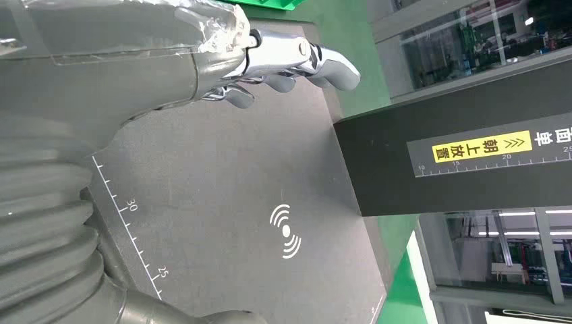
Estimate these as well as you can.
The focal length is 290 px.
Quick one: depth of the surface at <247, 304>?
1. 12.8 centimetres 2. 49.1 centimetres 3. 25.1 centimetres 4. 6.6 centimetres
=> 3. 25.1 centimetres
